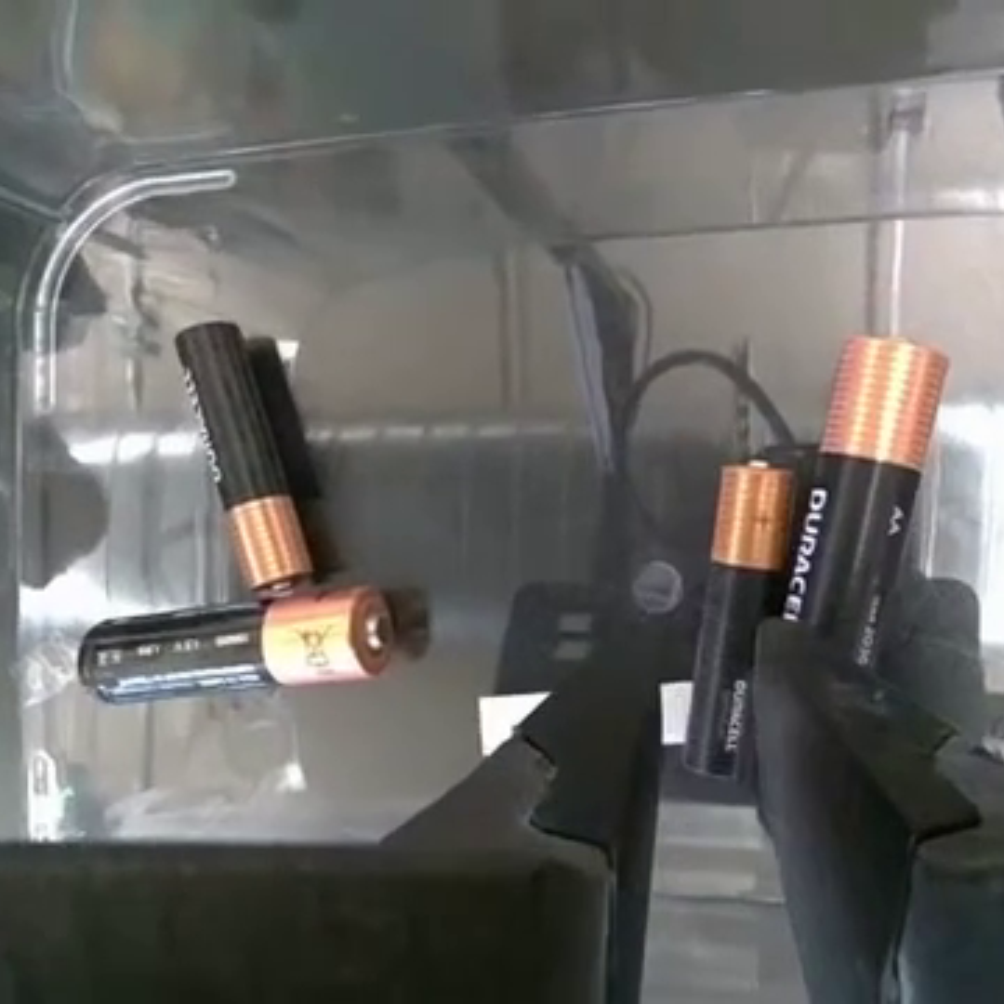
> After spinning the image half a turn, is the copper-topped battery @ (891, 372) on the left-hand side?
yes
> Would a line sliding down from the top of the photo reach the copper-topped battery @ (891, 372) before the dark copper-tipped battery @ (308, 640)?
yes
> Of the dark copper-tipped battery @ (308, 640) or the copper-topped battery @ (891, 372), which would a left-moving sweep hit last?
the dark copper-tipped battery
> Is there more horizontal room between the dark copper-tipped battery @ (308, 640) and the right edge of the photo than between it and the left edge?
yes
